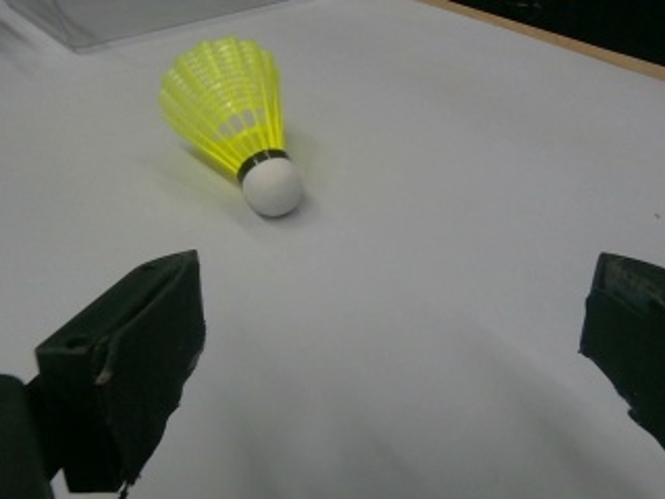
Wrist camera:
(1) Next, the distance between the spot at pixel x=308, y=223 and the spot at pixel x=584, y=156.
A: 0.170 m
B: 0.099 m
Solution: A
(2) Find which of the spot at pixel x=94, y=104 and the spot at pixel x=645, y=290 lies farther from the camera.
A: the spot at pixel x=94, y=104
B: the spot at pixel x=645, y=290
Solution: A
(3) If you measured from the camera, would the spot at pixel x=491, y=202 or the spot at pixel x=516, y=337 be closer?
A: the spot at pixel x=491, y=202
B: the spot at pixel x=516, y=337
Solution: B
